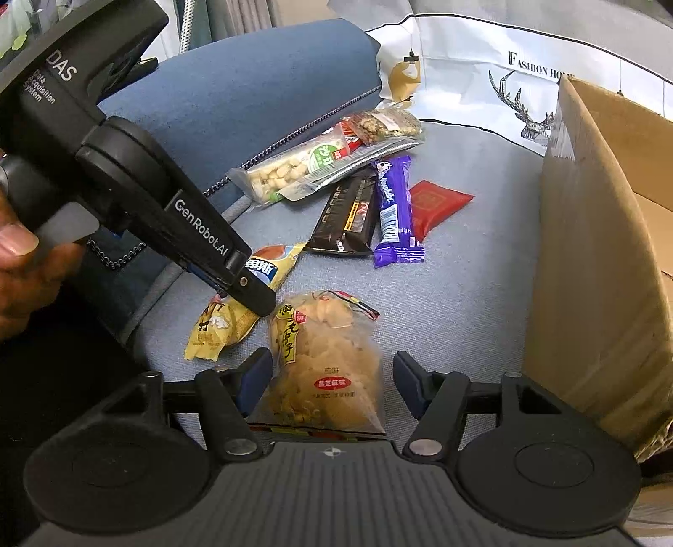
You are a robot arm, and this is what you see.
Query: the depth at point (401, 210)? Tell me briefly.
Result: The camera is 236 millimeters from point (401, 210).
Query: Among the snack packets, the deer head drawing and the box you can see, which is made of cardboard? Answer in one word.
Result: Box
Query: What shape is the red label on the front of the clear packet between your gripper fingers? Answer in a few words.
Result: An oval.
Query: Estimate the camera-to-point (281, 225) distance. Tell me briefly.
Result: Maybe 285 millimeters.
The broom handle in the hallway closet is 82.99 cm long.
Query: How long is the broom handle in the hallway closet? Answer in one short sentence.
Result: The broom handle is 82.99 cm long.
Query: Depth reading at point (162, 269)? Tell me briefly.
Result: Depth: 244 millimeters.
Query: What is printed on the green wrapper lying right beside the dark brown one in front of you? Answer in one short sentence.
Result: The wrapper right beside the dark brown one is purple, not green.
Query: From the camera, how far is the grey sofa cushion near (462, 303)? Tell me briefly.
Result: That's 210 millimeters.
